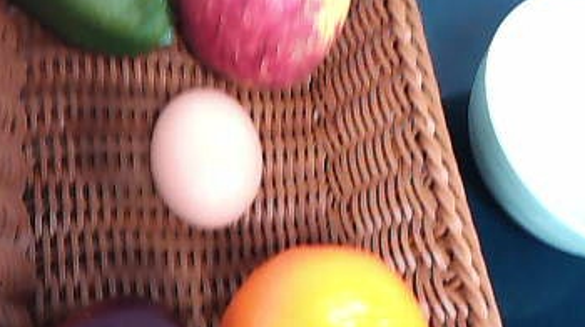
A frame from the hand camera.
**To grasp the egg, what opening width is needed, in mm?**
43mm

